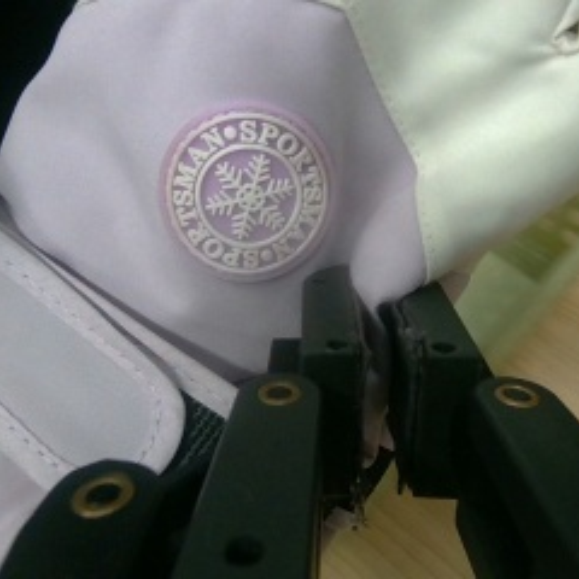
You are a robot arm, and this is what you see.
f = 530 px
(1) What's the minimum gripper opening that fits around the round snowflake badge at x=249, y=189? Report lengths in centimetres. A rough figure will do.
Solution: 3 centimetres
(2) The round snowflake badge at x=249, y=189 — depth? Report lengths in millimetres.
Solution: 92 millimetres
